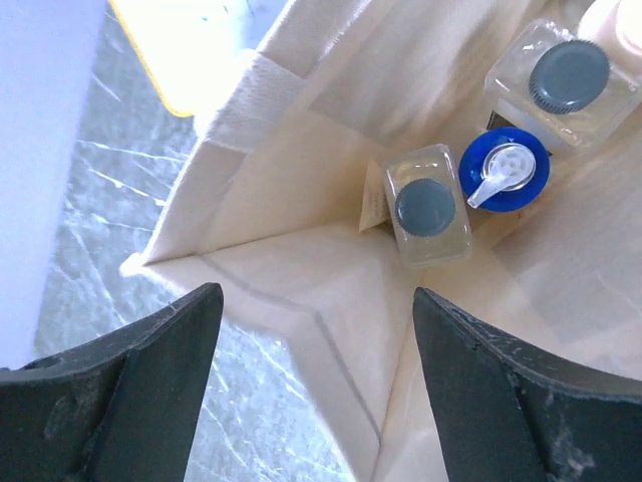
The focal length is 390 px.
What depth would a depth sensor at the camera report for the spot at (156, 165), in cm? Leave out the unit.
50.7
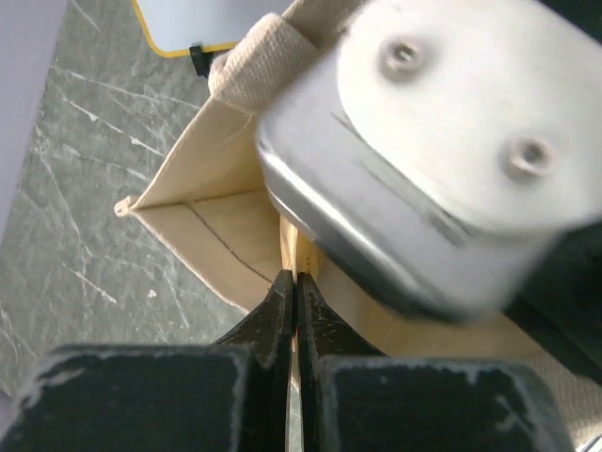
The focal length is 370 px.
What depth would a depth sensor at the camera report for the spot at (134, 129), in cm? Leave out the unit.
47.8
